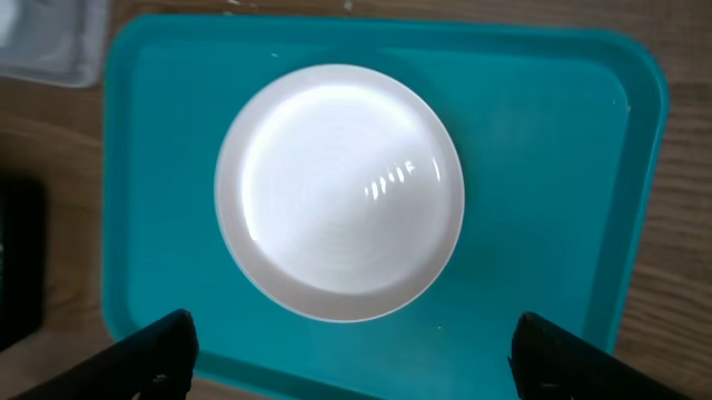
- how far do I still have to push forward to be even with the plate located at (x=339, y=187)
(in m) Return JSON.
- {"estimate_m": 0.185}
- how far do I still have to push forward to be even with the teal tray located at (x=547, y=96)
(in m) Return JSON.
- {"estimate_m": 0.176}
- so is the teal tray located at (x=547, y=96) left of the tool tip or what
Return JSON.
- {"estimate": false}
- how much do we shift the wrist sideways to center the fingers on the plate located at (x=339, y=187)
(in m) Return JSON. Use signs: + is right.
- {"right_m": -0.011}
